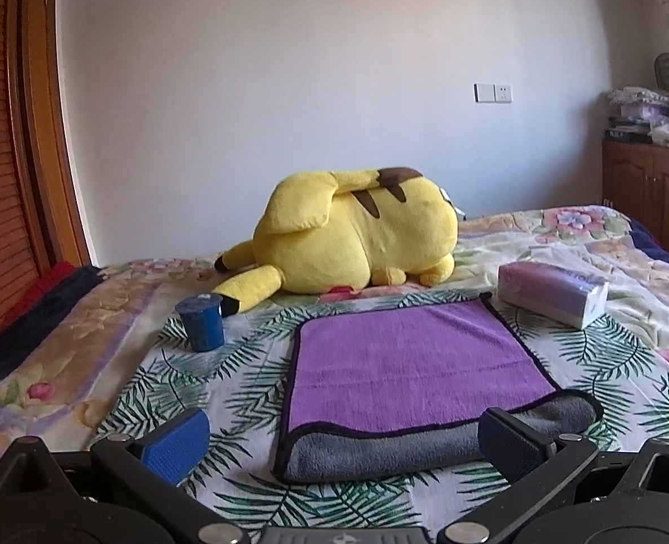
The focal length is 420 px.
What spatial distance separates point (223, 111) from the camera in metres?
1.55

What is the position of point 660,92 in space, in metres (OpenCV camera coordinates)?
(1.345, -0.803, 1.234)

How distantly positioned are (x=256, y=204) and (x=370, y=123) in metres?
0.56

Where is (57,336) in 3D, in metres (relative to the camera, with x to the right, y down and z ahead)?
(-0.453, 0.093, 0.567)

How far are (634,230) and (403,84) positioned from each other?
1.03m

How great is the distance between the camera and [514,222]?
3.180 feet

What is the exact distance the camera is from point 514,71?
1494mm

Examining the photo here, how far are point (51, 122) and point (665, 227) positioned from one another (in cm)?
248.4

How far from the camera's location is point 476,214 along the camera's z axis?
1690 millimetres

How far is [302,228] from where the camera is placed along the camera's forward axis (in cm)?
66.8

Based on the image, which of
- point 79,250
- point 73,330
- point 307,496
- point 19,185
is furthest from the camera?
point 79,250

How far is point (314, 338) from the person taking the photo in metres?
0.52

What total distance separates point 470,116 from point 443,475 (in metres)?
1.57

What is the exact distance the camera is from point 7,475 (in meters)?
0.07

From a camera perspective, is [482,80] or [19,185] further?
[482,80]

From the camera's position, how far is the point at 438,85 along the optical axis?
1526 millimetres

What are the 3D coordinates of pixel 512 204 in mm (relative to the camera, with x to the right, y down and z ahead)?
(758, -302, 1676)

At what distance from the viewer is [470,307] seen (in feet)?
1.83

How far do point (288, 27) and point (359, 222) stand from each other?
3.847 feet

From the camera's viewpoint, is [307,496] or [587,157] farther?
[587,157]

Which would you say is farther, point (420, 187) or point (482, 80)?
point (482, 80)

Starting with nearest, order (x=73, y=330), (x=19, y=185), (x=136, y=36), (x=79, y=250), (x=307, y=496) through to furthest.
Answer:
(x=307, y=496) < (x=73, y=330) < (x=19, y=185) < (x=136, y=36) < (x=79, y=250)

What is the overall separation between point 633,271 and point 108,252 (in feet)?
6.33
